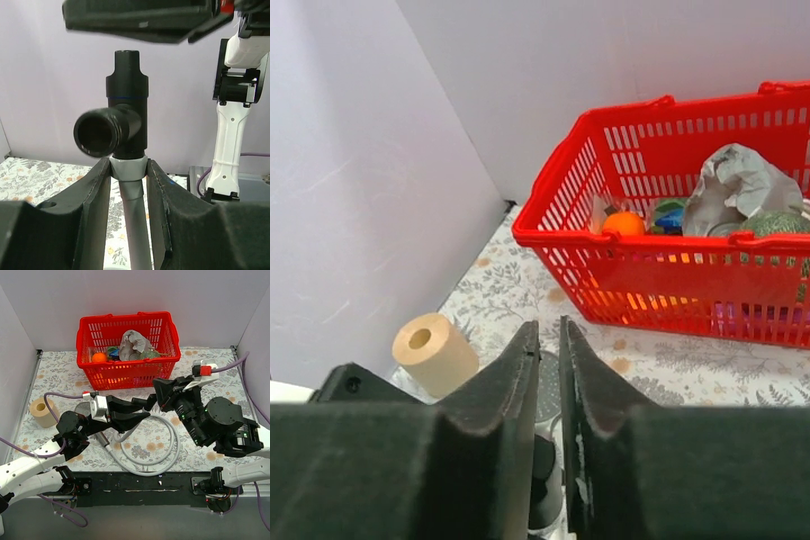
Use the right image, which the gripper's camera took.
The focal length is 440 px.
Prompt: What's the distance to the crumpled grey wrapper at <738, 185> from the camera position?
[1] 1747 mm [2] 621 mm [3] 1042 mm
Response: 2

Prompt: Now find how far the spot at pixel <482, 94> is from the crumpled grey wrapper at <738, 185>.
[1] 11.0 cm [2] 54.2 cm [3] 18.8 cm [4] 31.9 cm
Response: 2

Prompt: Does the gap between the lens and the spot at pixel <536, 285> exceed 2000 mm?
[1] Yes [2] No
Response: 2

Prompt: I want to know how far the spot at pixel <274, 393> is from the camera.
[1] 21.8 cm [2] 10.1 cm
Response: 1

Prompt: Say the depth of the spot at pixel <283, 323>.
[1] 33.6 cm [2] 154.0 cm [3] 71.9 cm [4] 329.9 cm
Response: 3

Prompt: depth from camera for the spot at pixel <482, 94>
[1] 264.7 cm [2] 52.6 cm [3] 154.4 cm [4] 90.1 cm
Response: 4

